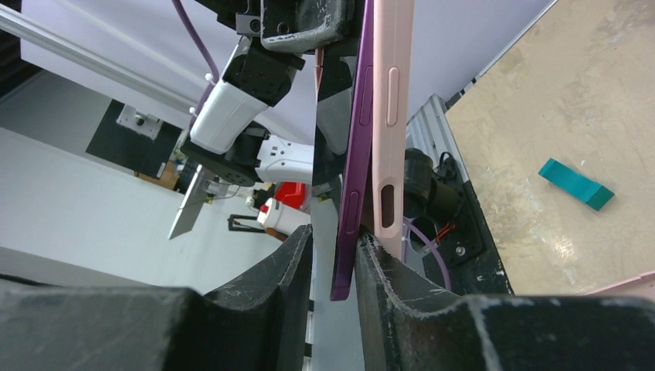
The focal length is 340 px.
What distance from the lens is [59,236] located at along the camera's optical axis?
7.227 feet

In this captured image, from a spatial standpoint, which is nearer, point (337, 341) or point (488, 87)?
point (488, 87)

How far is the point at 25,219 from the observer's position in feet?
7.063

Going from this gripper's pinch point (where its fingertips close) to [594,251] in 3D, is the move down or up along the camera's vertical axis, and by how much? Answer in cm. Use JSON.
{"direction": "down", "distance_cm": 3.9}

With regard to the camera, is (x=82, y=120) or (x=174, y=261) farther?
(x=82, y=120)

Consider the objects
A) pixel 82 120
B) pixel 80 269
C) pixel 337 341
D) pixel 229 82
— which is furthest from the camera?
pixel 82 120

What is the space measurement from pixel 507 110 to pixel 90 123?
331.8cm

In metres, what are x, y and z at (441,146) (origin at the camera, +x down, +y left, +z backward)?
(-0.085, -0.210, -0.652)

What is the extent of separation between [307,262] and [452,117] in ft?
2.019

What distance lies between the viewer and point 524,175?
0.464 m

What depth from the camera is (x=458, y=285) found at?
0.487 m

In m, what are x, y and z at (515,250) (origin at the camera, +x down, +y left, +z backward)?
(0.079, -0.236, -0.433)

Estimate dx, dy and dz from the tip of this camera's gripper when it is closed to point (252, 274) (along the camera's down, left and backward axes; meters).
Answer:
(-0.004, 0.020, 0.060)

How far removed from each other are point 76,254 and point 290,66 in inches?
102.17

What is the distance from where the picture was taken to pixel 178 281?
97.22 inches

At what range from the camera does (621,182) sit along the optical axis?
35.5cm

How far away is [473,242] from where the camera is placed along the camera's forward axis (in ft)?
1.599

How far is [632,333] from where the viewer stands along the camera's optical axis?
3.2cm

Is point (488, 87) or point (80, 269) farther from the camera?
point (80, 269)

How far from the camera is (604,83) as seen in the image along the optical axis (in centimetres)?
41.3

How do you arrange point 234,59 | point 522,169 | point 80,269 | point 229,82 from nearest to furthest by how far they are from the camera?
1. point 234,59
2. point 229,82
3. point 522,169
4. point 80,269

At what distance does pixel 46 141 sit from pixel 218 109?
9.888 ft

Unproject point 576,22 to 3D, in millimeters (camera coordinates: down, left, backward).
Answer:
(-246, -356, -485)

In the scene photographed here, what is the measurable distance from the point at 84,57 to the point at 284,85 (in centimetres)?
57.9

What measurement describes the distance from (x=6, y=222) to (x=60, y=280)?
0.483m

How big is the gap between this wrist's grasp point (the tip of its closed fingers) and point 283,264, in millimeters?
54

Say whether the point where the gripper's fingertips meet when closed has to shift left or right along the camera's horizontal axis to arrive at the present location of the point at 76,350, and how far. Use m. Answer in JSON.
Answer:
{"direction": "left", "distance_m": 0.022}
